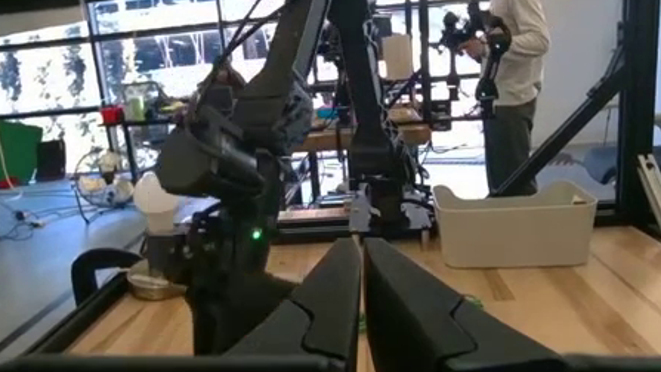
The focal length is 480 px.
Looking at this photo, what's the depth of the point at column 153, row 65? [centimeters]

434.4 centimeters

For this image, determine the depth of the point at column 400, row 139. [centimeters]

73.4 centimeters

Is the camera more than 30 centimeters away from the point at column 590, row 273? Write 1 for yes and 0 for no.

1

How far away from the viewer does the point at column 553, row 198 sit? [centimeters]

69.7 centimeters

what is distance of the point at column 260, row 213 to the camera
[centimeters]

43.6 centimeters

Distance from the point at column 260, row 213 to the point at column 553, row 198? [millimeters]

465 millimeters

